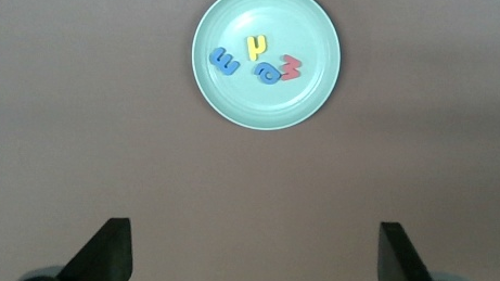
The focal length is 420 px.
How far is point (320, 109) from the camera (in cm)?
60.7
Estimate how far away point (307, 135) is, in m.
0.61
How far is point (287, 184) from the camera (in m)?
0.63
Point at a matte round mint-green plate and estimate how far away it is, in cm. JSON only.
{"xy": [306, 13], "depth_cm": 57.2}
